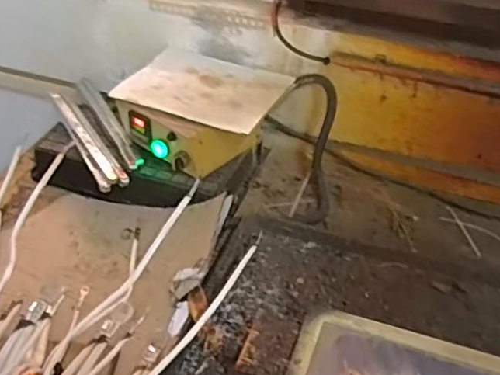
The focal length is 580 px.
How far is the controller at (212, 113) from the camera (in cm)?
97.8
